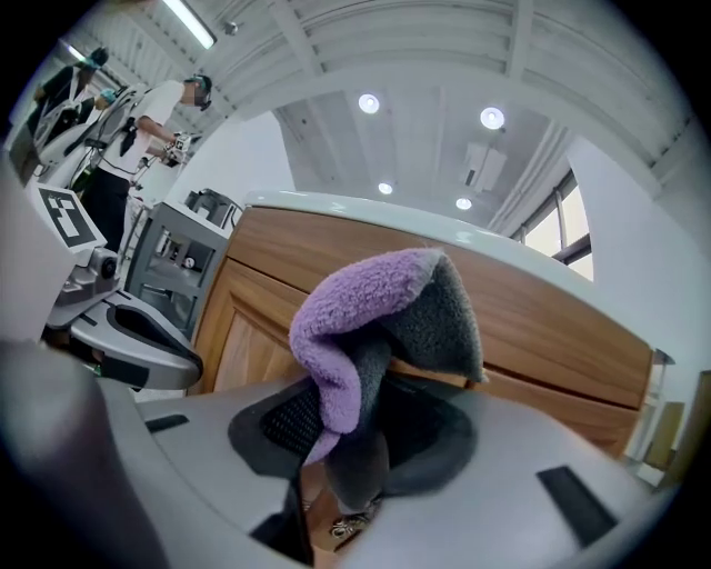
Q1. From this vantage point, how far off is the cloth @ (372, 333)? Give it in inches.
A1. About 3.7 in

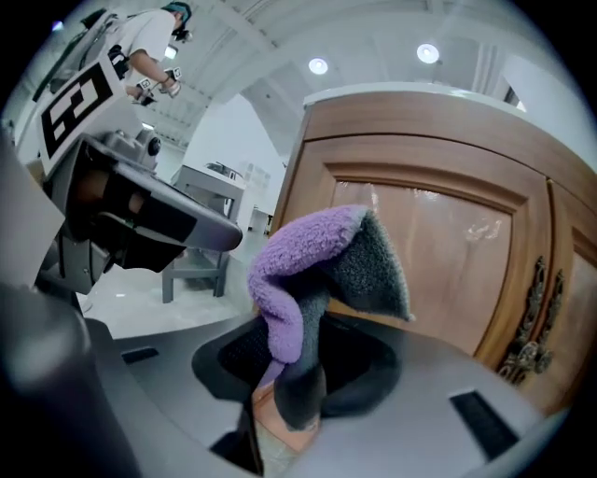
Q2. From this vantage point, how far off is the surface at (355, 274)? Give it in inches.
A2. About 2.9 in

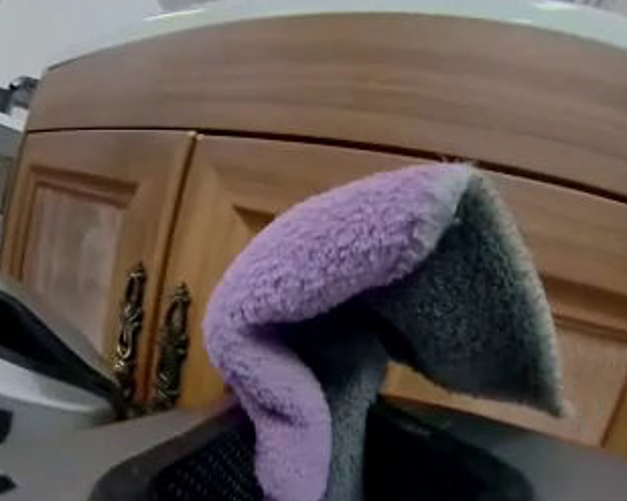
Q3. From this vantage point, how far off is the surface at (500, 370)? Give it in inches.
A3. About 2.8 in

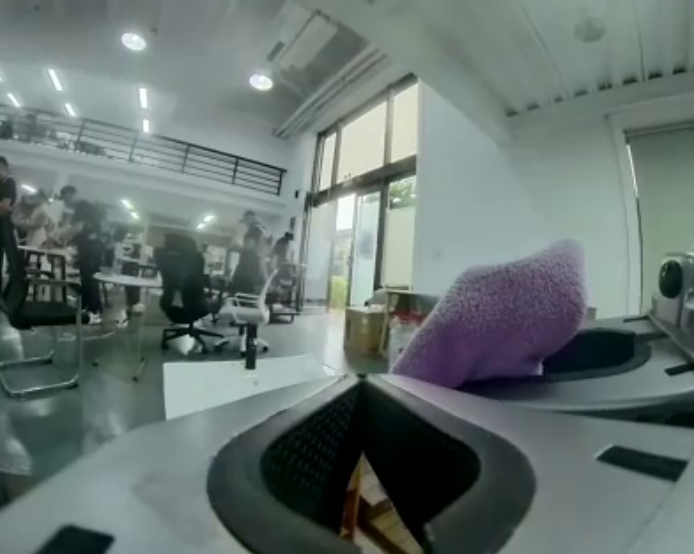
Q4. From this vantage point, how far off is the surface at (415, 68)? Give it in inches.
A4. About 59.2 in

